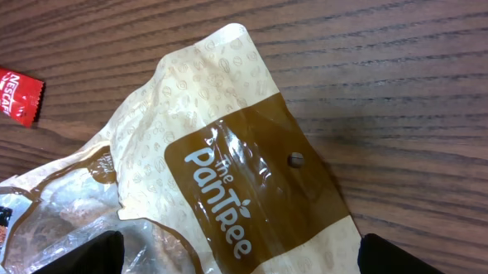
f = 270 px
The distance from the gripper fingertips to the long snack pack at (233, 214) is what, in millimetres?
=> 29
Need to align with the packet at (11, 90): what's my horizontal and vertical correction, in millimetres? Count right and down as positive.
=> [-160, -31]
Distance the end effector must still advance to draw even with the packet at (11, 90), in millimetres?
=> 109
